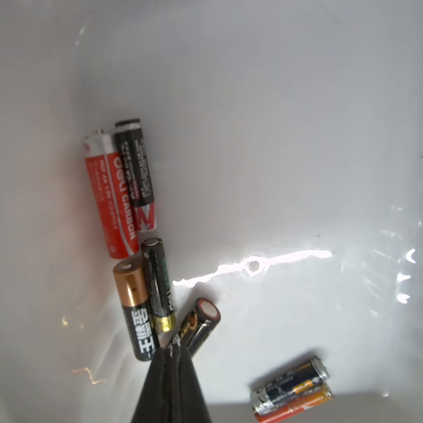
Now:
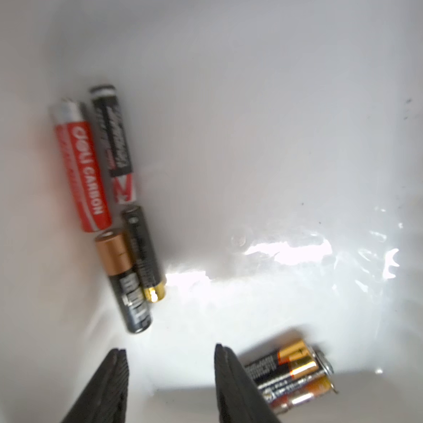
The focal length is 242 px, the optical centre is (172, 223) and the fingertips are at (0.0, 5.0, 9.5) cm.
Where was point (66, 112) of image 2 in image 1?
[99, 145]
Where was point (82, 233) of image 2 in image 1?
[103, 257]
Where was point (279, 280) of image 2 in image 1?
[291, 304]
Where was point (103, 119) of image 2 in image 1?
[129, 151]
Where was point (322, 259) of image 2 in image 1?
[333, 284]
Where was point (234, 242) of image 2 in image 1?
[247, 267]
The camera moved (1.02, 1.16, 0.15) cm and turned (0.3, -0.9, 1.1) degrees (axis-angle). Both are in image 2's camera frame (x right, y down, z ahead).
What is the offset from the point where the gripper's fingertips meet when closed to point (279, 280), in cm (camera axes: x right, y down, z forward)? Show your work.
Same point in image 1: (291, 304)
Lens distortion: small, but non-square pixels can throw off triangulation
Depth by eye ~ 11.3 cm
Right of the camera ~ 5.0 cm
Down from the camera ~ 2.5 cm
From the fingertips = (right, down, depth) - fingertips = (5.0, 2.5, 11.3) - (0.0, 5.0, 9.5) = (5.0, -2.5, 1.8) cm
Is that point where the fingertips would close? no
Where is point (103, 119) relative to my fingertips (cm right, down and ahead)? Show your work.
Same point in image 1: (129, 151)
Lens distortion: small
Without the rotation = (129, 151) rotated by (-0.3, 0.9, -1.1) degrees = (132, 153)
Parallax in y = 153 - 119 = 34 px
Pixels from centre = 153 - 223 = -70 px
Depth = (focal length * move down - pixels from centre * move ahead) / parallax = (242 * 1.16 - (-70) * 0.15) / 34 = (280.72 - (-10.5)) / 34 = 291.22 / 34 = 8.6 cm
Right of the camera ~ -2.5 cm
Down from the camera ~ -3.5 cm
From the fingertips = (right, down, depth) - fingertips = (-2.5, -3.5, 8.6) - (0.0, 5.0, 9.5) = (-2.5, -8.5, -0.9) cm
Is that point where the fingertips would close? no
